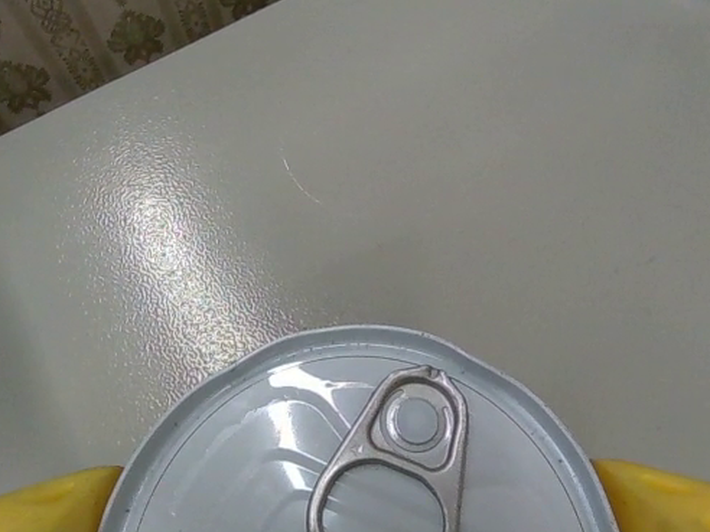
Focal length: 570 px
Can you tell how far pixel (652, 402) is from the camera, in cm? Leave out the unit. 14.7
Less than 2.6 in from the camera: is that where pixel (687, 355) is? no
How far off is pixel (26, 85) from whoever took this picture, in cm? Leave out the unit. 62.7
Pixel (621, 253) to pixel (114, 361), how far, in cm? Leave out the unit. 14.8
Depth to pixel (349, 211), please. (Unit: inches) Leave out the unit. 6.8
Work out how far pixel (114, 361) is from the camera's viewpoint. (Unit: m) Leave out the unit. 0.154
